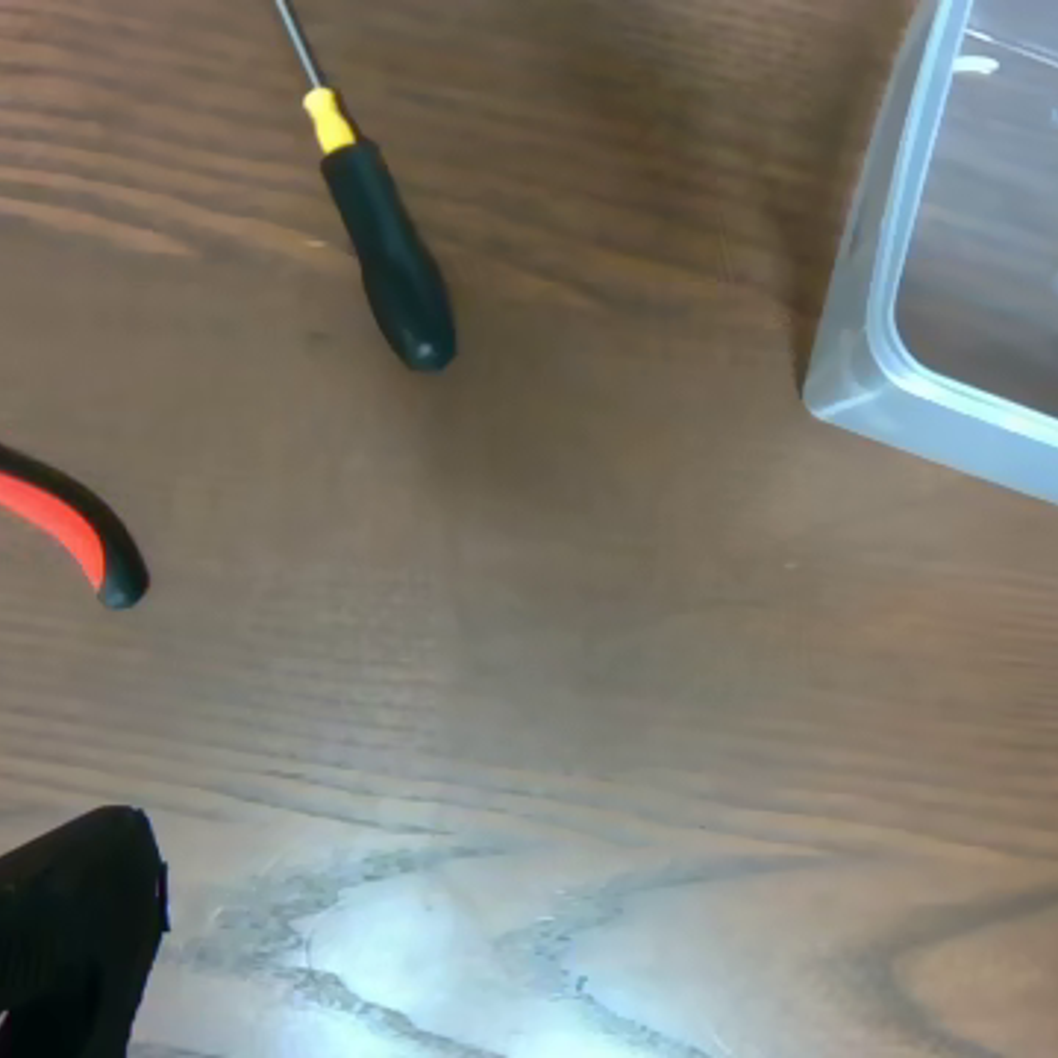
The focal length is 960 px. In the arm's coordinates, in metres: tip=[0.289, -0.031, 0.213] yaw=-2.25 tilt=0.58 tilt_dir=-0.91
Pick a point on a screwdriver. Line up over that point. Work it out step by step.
Screwdriver: at (404, 283)
Going straight down, the gripper lands at: (525, 705)
Error right in the image ≈ -0.043 m
Error up in the image ≈ 0.135 m
Image right, in the arm's axes = (cos(yaw), sin(yaw)) = (cos(-2.25), sin(-2.25)) = (-0.628, -0.778)
Image up, in the arm's axes = (-sin(yaw), cos(yaw)) = (0.778, -0.628)
Move = error right · image right + error up · image up = -0.043 · (-0.628, -0.778) + 0.135 · (0.778, -0.628) = (0.132, -0.051) m
Goal = tip + move = (0.289, -0.031) + (0.132, -0.051) = (0.421, -0.082) m
Length of the move = √(0.132² + (-0.051)²) = 0.142 m
Lined up before moving (within 0.02 m)? 0.142 ≥ 0.02, so no
